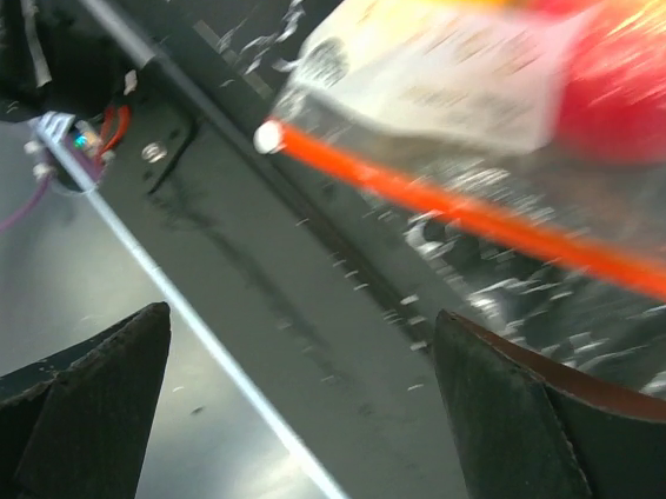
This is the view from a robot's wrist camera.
The red apple at (x=617, y=111) lies ahead of the gripper tips, along the gripper axis, by 0.034 m.
The side-to-side move that centers the gripper on the red apple at (x=617, y=111) is 0.091 m right.
